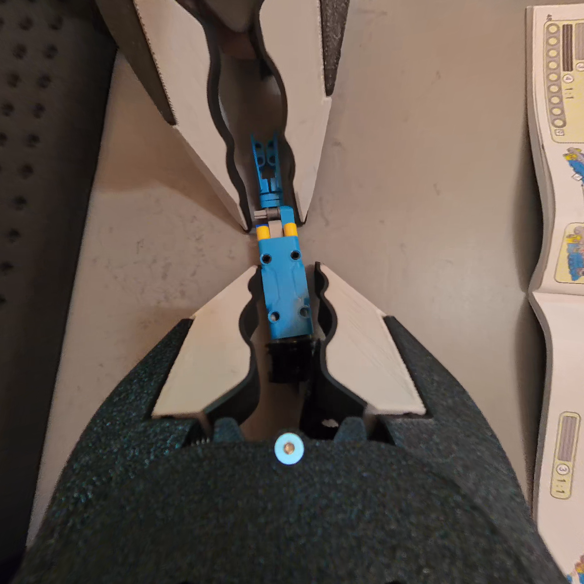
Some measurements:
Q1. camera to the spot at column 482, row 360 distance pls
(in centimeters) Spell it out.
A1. fourteen centimetres

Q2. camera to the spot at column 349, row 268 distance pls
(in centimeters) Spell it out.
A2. sixteen centimetres

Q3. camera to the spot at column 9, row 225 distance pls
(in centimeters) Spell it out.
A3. sixteen centimetres

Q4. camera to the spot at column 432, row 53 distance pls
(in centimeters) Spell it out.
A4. sixteen centimetres

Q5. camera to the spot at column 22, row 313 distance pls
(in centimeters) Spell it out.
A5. sixteen centimetres

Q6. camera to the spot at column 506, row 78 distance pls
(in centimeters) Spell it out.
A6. sixteen centimetres

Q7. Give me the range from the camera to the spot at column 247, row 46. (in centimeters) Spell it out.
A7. fourteen centimetres

